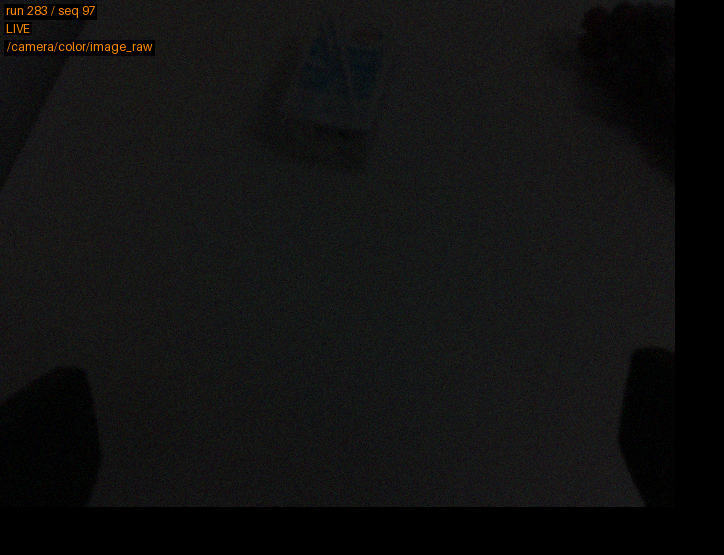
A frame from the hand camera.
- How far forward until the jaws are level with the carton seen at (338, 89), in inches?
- 13.5 in.
